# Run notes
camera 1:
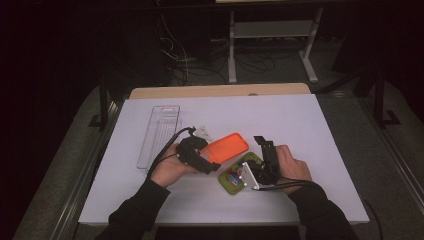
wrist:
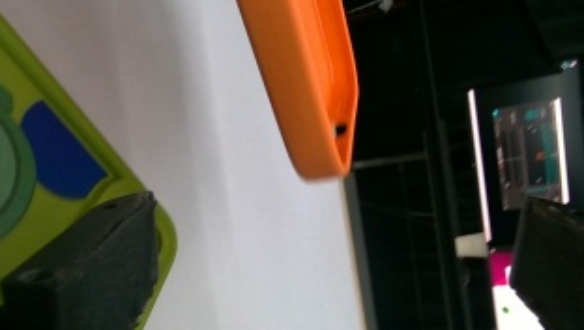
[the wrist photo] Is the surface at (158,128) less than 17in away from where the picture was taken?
Yes.
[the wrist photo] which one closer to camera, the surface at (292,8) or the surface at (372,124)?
The surface at (292,8).
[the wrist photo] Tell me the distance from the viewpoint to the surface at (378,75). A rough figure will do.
59in.
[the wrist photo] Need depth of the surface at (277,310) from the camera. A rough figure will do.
10in.
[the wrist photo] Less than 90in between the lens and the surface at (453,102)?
Yes.
